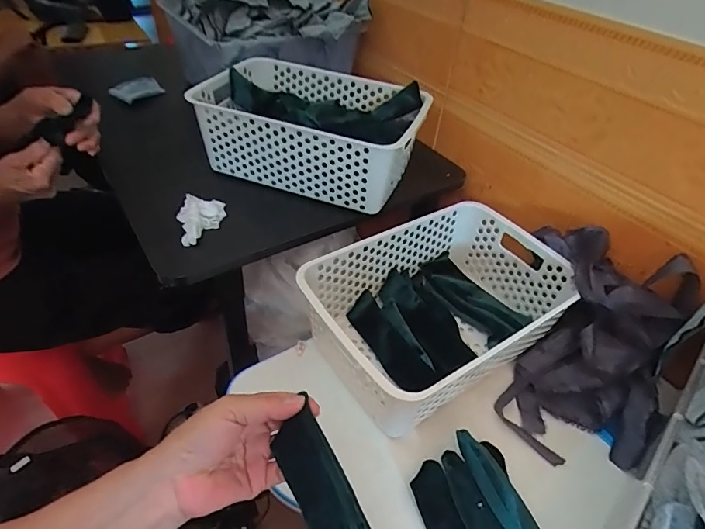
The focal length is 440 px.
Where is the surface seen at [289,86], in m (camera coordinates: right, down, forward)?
(-0.111, -0.316, 0.776)

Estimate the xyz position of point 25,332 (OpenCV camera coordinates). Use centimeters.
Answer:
(-53.9, 11.2, 72.2)

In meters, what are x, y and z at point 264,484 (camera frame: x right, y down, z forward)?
(-0.070, 0.175, 0.349)

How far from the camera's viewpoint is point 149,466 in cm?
30.9

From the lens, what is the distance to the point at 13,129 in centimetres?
73.4

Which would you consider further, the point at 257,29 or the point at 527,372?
the point at 257,29

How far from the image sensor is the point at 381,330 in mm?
561

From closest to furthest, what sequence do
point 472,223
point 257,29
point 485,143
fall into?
point 472,223 < point 485,143 < point 257,29

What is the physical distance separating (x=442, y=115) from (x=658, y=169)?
361mm

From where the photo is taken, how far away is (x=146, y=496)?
0.302m

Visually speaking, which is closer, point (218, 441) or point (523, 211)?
point (218, 441)

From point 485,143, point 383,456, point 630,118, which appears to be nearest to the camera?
point 383,456

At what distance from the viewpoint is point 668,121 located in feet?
1.604

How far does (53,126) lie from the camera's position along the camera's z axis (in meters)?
0.695

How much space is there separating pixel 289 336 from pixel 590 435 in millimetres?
393

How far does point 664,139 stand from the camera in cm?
50.0

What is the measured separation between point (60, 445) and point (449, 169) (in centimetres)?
84.3

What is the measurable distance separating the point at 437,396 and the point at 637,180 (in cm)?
38.0

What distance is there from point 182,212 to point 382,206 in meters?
0.269

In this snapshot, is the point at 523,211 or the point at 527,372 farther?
the point at 523,211

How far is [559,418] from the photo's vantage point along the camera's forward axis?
0.511 metres

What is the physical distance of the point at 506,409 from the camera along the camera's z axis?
50.6cm

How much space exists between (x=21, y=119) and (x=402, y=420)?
75.9cm
